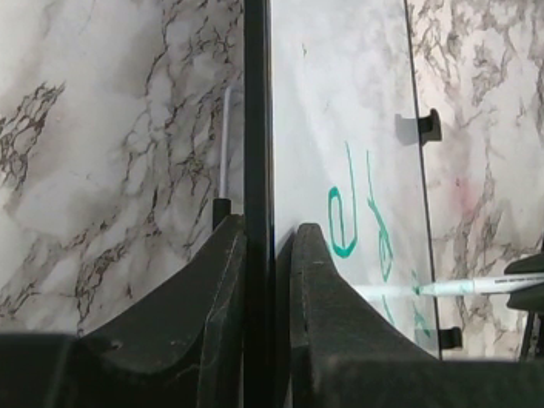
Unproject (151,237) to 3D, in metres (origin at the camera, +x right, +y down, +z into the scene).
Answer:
(-0.064, 0.018, 0.326)

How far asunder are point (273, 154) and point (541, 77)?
518 millimetres

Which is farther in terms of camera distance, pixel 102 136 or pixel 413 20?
pixel 413 20

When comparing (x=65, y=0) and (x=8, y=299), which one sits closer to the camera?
(x=8, y=299)

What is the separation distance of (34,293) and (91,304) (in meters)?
0.03

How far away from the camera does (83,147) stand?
1.040 feet

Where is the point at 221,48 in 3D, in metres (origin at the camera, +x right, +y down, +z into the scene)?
(-0.032, -0.099, 0.379)

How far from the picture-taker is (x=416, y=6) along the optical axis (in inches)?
19.61

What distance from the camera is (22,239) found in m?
0.29

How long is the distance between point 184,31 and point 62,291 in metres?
0.17

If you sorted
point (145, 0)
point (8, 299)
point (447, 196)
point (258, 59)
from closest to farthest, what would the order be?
point (258, 59), point (8, 299), point (145, 0), point (447, 196)

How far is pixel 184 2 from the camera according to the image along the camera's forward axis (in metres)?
0.37

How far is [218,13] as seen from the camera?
384mm

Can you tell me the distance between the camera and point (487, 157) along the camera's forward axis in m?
0.50

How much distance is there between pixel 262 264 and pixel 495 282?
0.22 m

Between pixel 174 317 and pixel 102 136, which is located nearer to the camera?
pixel 174 317

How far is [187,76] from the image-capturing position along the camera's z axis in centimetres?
36.1

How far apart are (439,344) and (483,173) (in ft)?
0.53

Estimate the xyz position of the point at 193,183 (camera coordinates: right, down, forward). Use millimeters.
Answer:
(-45, -12, 348)

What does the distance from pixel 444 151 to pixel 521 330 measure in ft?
0.50

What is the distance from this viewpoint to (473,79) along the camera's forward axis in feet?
1.70

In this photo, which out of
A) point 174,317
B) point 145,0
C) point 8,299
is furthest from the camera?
point 145,0

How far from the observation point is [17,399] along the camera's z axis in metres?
0.04
